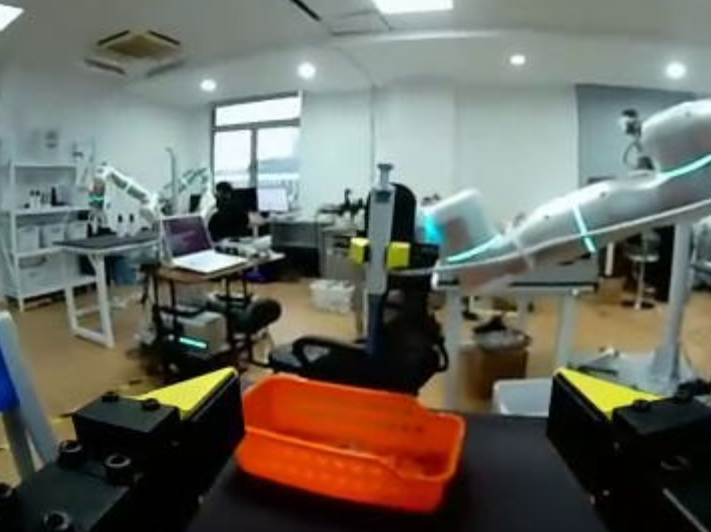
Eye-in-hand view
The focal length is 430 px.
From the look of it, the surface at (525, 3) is 8.8 feet from the camera.
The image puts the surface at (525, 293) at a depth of 5.3 feet.
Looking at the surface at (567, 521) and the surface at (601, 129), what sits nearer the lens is the surface at (567, 521).
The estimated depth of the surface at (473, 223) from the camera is 2.2 feet.
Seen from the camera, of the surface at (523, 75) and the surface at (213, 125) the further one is the surface at (213, 125).
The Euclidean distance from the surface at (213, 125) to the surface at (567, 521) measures 21.2 feet.
